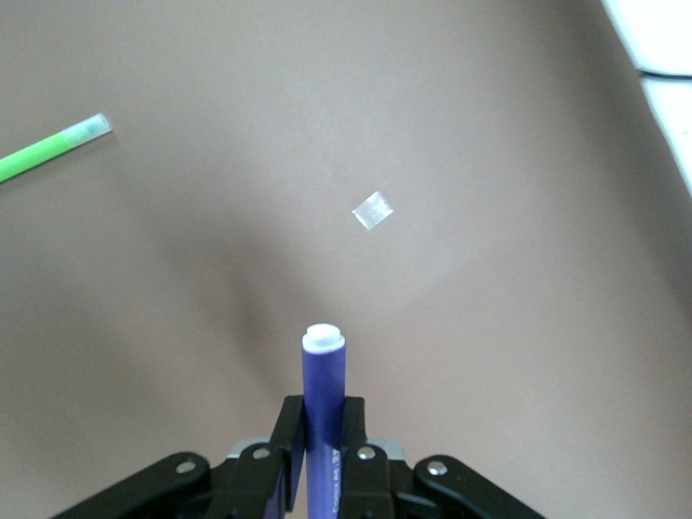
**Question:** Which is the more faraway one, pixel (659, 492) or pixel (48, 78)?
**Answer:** Pixel (659, 492)

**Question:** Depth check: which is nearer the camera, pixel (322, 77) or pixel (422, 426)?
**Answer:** Pixel (322, 77)

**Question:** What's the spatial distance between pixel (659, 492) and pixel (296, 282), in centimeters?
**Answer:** About 46.7 cm

